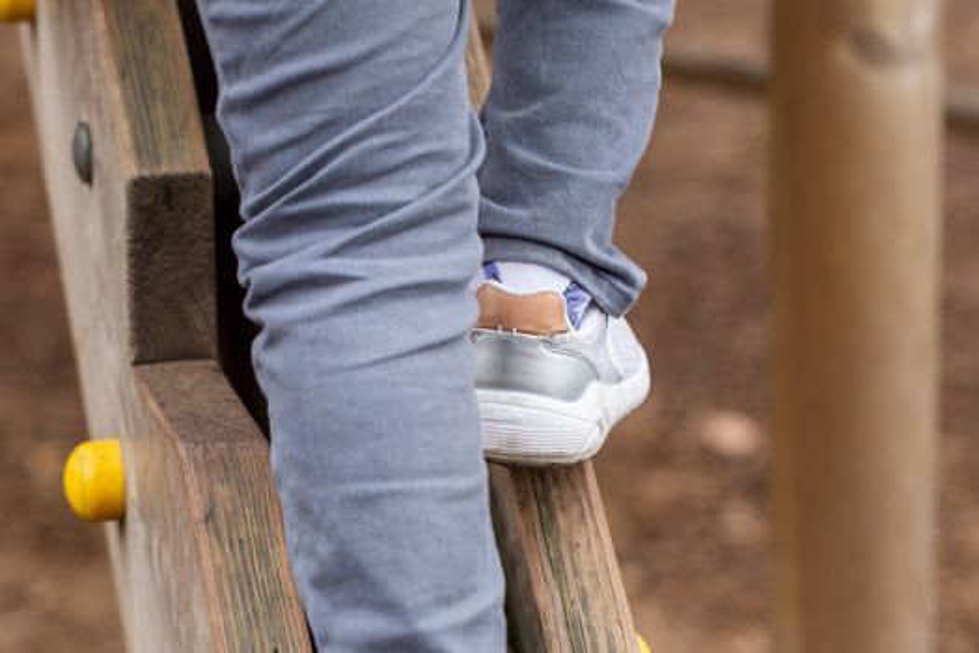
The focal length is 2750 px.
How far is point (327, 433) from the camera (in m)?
1.138
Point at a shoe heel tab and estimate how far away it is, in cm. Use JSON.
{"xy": [521, 310], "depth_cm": 123.9}
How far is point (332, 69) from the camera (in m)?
1.120
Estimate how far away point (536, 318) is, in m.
1.239
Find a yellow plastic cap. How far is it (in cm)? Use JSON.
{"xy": [96, 480], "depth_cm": 140.0}
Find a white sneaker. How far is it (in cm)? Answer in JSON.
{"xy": [551, 377], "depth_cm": 122.6}
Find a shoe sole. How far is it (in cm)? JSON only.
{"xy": [556, 422], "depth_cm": 122.3}
